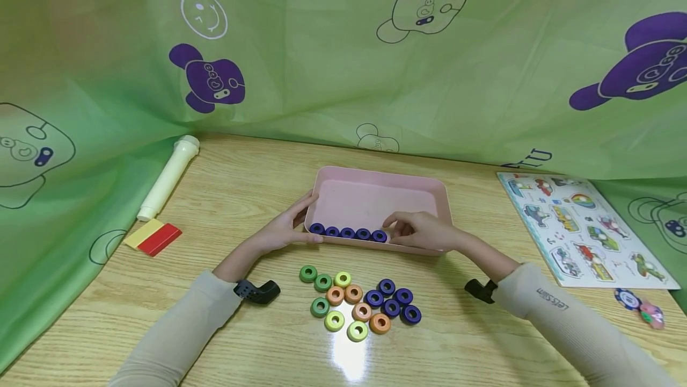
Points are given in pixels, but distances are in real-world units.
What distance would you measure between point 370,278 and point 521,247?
30.6 centimetres

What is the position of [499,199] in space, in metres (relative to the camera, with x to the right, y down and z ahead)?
(0.362, 0.014, 0.564)

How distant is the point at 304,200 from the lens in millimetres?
461

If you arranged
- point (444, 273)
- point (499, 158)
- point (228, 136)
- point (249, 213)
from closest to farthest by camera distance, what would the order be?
point (444, 273)
point (249, 213)
point (499, 158)
point (228, 136)

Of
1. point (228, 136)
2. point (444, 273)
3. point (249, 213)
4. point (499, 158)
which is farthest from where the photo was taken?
point (228, 136)

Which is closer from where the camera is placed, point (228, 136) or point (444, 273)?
point (444, 273)

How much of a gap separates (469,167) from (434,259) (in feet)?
0.993

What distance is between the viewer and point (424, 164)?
629 millimetres

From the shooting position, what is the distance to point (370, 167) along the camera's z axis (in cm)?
60.3

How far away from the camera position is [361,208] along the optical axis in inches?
20.42

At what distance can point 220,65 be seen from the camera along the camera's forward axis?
0.490m

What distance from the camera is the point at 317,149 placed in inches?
25.11

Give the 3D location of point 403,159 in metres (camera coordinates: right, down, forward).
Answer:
(0.167, -0.095, 0.639)

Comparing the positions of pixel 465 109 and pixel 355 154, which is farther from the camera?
pixel 355 154

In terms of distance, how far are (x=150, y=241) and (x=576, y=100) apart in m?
0.738

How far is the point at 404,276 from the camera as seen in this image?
0.437m

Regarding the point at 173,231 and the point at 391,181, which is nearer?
the point at 173,231

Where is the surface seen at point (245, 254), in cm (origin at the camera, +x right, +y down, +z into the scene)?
(-13.9, 10.2, 37.8)

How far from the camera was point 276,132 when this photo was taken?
63.9 centimetres

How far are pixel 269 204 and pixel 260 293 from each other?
0.205m

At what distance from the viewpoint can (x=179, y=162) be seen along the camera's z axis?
525 mm

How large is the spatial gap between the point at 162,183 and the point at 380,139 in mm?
467

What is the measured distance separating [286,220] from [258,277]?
0.377ft
